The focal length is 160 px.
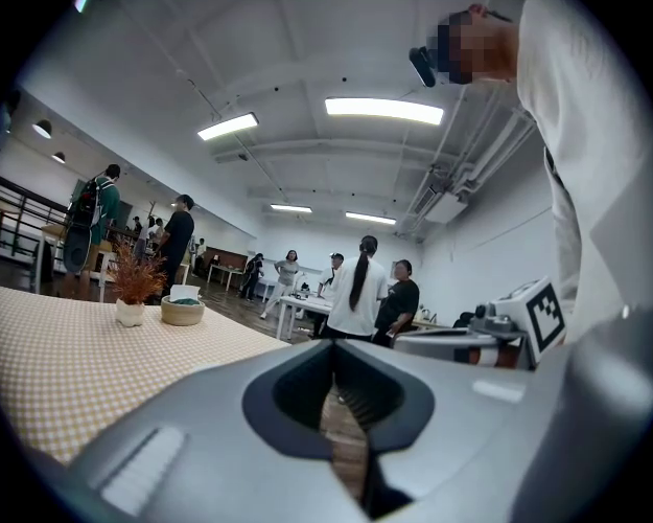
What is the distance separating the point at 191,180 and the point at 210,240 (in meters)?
3.255

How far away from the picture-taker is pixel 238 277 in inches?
205.09

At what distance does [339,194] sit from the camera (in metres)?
3.955

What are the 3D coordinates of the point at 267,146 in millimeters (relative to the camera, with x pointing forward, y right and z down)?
(2677, -1186, -2310)

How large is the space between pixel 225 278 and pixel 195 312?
569.9 cm

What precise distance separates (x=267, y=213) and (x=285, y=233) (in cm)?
102.7

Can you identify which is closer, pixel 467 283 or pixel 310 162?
pixel 467 283

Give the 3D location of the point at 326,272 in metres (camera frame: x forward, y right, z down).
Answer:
(2.751, 0.001, 0.193)

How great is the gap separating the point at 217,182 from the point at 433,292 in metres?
6.161

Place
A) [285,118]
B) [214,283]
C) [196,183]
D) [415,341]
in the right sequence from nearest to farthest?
1. [415,341]
2. [285,118]
3. [196,183]
4. [214,283]

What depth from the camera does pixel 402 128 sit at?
184.8 centimetres

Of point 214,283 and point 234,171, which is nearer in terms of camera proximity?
point 234,171

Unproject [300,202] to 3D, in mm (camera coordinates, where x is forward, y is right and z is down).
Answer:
(4664, -807, -1823)

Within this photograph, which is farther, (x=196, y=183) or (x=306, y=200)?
(x=306, y=200)

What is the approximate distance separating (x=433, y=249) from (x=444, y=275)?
3.538 ft

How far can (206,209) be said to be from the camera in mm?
3340

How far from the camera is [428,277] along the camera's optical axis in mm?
3826

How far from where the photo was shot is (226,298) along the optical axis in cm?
383.7

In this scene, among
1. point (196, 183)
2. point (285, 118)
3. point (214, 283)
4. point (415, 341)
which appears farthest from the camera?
point (214, 283)

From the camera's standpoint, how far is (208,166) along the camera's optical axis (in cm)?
299.8

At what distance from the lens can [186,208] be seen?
71.84 inches

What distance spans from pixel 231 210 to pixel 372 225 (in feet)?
14.035

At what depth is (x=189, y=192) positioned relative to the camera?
278.4 cm
